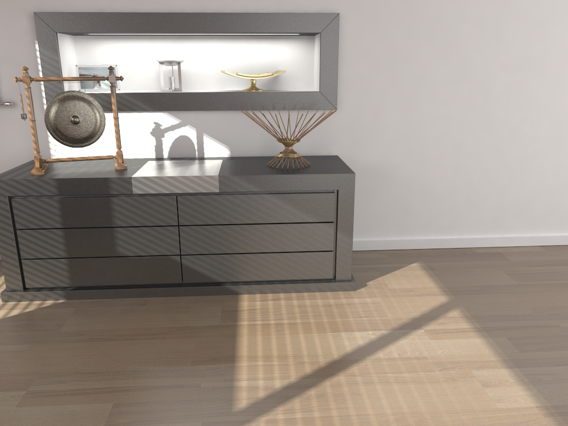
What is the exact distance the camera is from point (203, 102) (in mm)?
2733

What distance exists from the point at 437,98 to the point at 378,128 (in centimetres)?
38

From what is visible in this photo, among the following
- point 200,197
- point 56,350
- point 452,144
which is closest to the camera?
point 56,350

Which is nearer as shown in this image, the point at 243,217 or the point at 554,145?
the point at 243,217

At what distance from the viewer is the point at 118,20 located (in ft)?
8.48

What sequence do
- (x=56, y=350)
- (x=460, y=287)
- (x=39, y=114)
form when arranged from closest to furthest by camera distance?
(x=56, y=350) → (x=460, y=287) → (x=39, y=114)

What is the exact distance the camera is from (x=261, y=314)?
2.27 m

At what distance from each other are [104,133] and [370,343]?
184 centimetres

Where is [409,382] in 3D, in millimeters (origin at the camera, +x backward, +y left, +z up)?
(-1777, -454, -612)

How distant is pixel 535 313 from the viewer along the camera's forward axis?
2.27 meters

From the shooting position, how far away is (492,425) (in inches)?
61.6

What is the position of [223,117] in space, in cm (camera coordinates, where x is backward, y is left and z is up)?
(-278, 34, 54)

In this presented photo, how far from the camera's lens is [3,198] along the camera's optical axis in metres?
2.27

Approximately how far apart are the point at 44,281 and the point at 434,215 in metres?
2.21

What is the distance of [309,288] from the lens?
2.48 metres

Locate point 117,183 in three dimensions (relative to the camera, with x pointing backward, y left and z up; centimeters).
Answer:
(-229, 77, 14)

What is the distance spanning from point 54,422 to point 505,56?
110 inches

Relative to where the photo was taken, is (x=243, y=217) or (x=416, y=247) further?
(x=416, y=247)

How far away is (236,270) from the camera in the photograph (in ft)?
8.03

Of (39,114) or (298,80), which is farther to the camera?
(298,80)

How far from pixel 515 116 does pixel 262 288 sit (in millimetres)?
1797

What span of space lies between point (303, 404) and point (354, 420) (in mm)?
181

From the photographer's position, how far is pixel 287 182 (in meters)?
2.34
